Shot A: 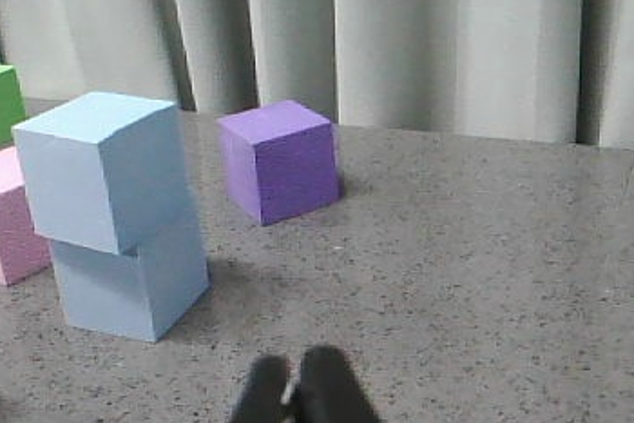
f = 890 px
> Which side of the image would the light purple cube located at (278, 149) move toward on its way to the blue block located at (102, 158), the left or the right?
Left.
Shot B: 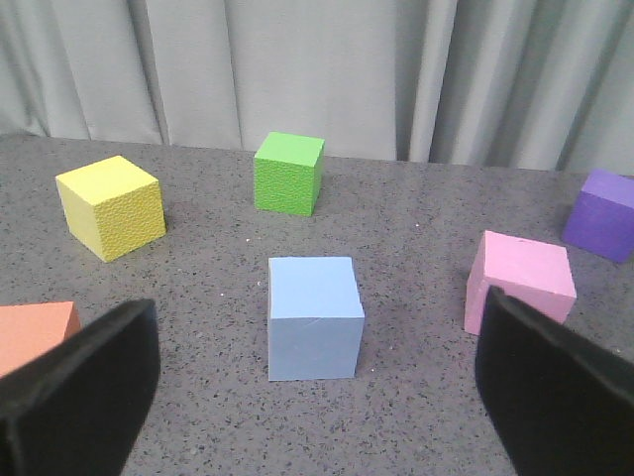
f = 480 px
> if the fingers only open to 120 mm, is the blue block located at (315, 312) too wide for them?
No.
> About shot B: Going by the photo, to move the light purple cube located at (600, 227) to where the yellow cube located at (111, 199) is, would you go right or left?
Left.
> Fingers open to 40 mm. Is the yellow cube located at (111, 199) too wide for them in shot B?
Yes.
